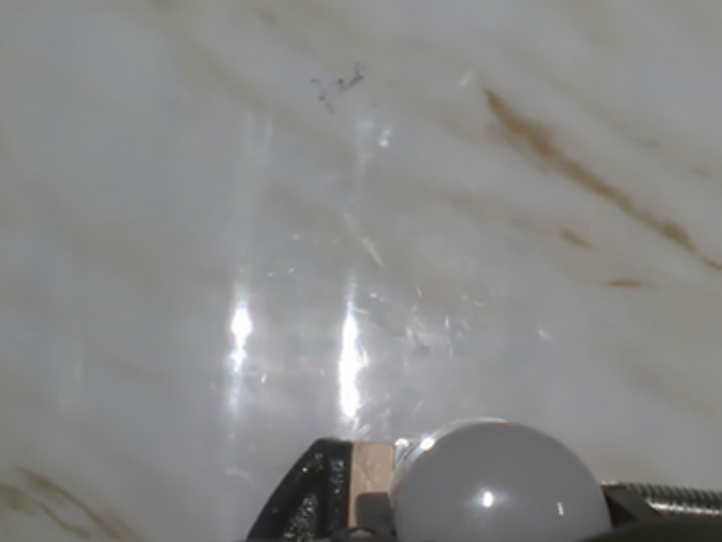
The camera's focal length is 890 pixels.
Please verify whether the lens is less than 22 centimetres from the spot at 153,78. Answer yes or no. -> no
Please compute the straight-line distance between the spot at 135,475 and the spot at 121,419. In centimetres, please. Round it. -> around 2 centimetres
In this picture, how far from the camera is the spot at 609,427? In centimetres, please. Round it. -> around 33 centimetres
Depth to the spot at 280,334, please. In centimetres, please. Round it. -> around 33 centimetres
